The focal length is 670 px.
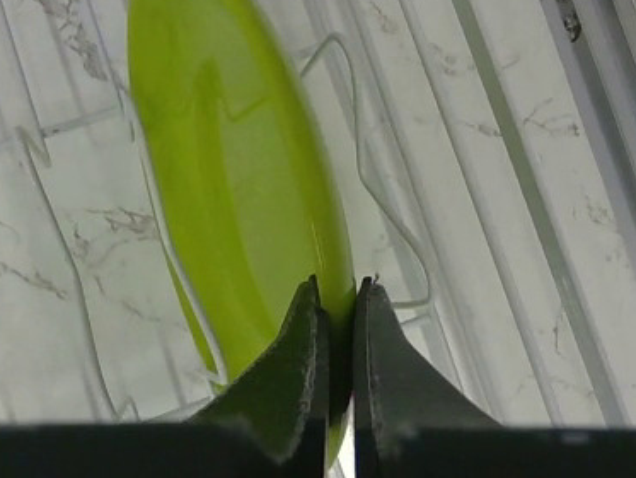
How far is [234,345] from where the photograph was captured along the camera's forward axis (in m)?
0.215

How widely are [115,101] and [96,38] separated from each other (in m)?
0.026

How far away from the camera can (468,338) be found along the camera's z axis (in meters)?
0.272

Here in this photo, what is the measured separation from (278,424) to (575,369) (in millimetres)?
230

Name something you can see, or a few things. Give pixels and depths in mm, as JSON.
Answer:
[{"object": "green plate", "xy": [229, 139], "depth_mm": 176}]

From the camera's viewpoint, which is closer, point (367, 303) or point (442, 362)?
point (367, 303)

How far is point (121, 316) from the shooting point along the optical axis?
0.261 meters

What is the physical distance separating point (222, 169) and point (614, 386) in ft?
0.634

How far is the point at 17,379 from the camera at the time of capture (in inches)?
10.11

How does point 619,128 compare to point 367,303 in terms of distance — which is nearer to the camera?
point 367,303

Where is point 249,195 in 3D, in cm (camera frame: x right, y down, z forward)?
(-1.8, -1.2, 17.9)

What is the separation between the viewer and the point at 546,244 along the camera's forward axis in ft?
0.905

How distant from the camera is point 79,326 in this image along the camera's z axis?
0.852 feet

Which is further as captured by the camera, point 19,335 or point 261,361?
point 19,335

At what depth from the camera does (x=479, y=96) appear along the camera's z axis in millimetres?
276

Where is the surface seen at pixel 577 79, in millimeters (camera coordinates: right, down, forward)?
(121, -74, 301)

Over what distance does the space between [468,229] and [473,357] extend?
5.2 cm

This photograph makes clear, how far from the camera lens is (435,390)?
0.292 ft
